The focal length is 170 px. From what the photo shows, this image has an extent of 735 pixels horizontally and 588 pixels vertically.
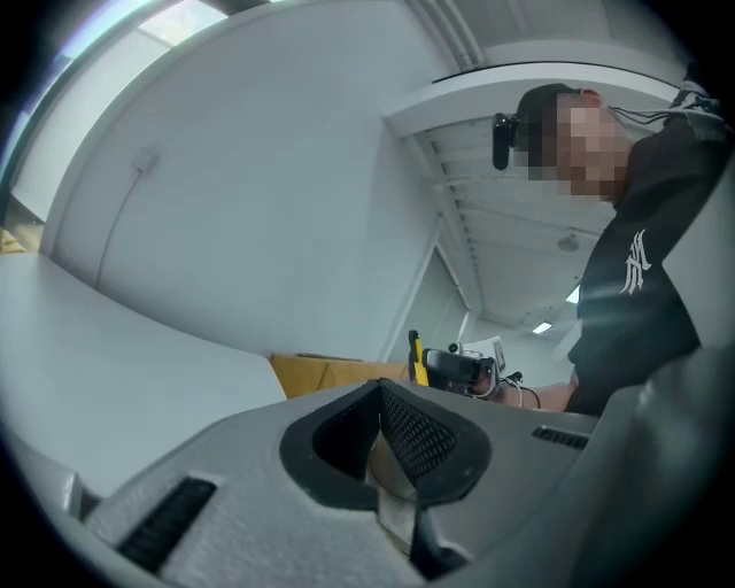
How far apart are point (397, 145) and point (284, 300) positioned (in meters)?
1.40

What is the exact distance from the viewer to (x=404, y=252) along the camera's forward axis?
1.54 metres

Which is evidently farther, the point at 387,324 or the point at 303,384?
the point at 387,324

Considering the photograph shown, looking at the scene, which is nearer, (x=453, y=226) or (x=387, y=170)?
(x=387, y=170)

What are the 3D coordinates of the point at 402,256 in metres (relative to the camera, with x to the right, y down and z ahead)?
(0.288, -0.342, 1.538)

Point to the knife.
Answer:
(414,355)

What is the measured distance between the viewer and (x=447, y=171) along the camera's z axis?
1.44 m

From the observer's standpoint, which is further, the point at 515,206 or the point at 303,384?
the point at 515,206

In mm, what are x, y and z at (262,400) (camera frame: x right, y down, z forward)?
(-321, 314, 416)

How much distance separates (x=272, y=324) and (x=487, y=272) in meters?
3.39

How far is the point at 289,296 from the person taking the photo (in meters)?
0.88

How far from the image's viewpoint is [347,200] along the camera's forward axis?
0.97 metres

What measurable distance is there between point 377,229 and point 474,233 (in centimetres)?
168.1

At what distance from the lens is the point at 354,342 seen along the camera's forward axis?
1.33 meters

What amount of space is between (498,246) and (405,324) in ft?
5.63

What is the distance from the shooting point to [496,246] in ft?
6.82

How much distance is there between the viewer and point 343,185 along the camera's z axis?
3.046 ft

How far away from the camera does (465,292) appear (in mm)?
3656
